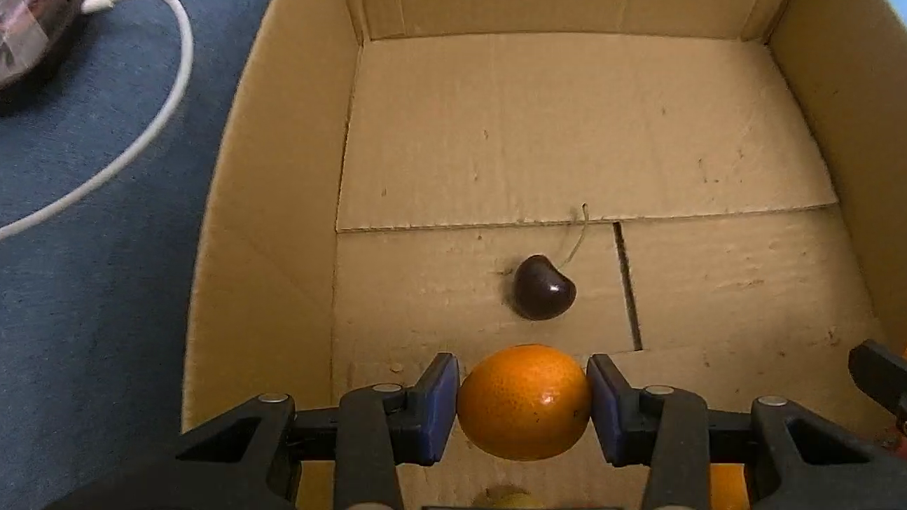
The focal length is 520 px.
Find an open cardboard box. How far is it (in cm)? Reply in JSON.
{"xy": [281, 136], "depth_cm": 17.3}
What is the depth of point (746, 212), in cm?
24.6
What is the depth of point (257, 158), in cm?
15.4
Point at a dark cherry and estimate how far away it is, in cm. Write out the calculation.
Location: (545, 295)
Opposite edges: (515, 270), (562, 314)
Size in pixels = sqrt((562 - 515)^2 + (314 - 270)^2) = 64 px
Real size ≈ 2.7 cm
Depth = focal length * real size / size in pixels = 520 * 2.7 / 64 = 21.9 cm
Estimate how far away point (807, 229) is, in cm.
24.3
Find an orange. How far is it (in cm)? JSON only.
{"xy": [524, 400], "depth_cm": 12.4}
